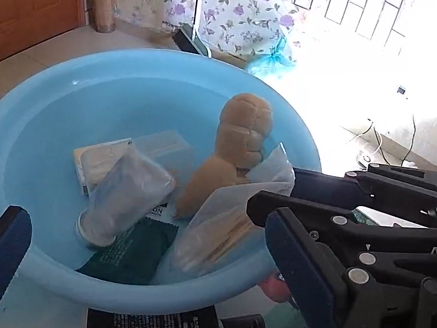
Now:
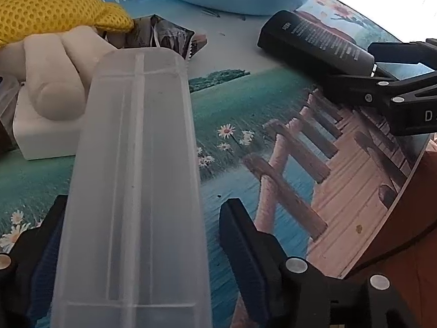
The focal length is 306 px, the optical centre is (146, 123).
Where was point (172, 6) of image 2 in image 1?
hidden
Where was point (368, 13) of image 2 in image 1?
[326, 66]
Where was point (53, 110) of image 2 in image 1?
out of view
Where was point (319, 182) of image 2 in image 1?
out of view
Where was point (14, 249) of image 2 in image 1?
on the gripper
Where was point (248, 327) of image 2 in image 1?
out of view
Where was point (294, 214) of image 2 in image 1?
out of view
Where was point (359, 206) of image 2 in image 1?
out of view
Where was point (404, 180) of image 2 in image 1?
out of view
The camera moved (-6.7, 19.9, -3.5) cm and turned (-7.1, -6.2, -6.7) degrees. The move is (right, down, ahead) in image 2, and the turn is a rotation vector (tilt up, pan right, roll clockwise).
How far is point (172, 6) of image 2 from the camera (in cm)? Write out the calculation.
Same point in image 1: hidden, so can't triangulate
Depth ~ 26.6 cm
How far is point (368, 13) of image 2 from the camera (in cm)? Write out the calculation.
Same point in image 1: (326, 66)
Lens distortion: too large to triangulate
Depth ~ 105.6 cm
